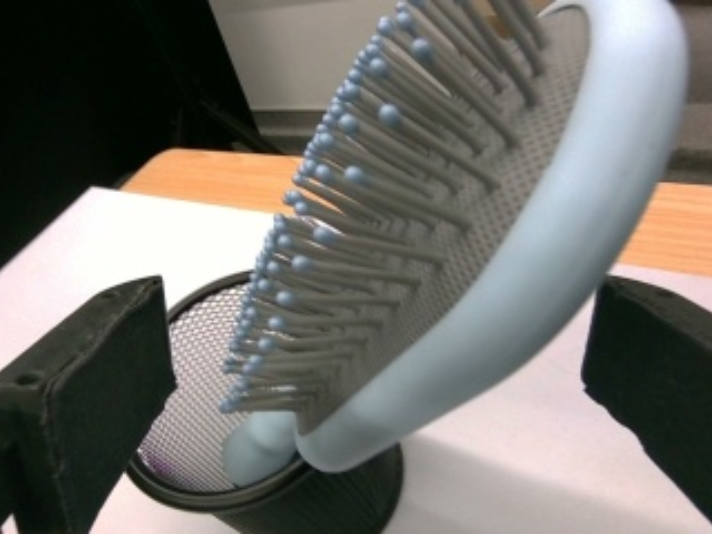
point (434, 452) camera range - 222 millimetres
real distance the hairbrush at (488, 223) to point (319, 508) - 139 millimetres
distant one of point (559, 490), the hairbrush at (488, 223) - Point (559, 490)
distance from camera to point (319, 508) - 159 millimetres
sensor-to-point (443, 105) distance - 55 millimetres
